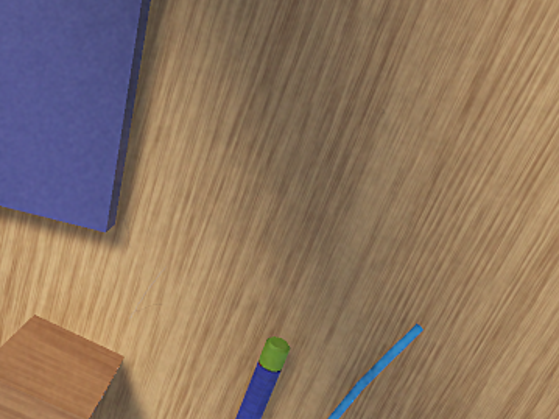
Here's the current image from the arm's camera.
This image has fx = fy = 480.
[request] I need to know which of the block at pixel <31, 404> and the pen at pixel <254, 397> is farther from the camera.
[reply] the pen
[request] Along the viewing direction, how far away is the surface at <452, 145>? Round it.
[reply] roughly 7 inches
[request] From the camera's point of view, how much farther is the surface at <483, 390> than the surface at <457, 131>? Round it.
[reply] roughly 1 inch
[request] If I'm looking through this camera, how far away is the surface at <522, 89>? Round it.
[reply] roughly 6 inches
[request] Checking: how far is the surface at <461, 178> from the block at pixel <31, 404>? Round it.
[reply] roughly 6 inches
